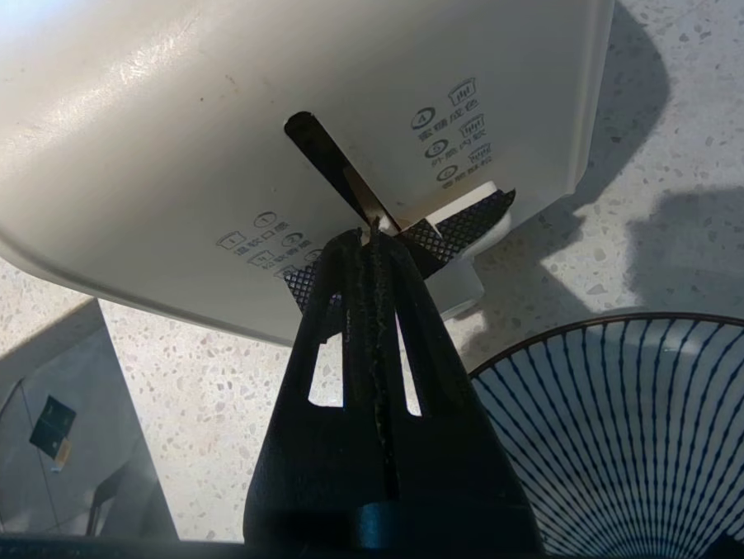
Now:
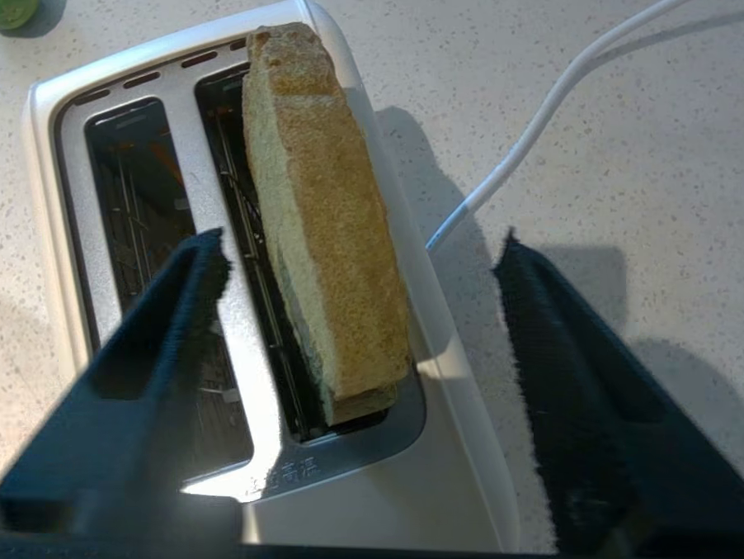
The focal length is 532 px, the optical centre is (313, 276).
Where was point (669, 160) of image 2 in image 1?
out of view
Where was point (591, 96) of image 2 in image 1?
out of view
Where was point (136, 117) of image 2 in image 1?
out of view
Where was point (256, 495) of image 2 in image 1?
out of view
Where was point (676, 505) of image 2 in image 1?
on the gripper
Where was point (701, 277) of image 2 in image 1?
out of view
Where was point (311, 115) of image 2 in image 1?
moved
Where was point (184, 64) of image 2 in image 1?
out of view
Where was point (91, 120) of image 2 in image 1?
out of view
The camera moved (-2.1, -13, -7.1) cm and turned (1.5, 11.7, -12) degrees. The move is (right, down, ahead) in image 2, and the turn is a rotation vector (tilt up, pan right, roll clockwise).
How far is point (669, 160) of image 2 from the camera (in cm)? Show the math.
In image 1: out of view, so can't triangulate
Estimated depth ≈ 32.8 cm
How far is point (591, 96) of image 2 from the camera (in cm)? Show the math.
In image 1: out of view, so can't triangulate
Estimated depth ≈ 34.2 cm
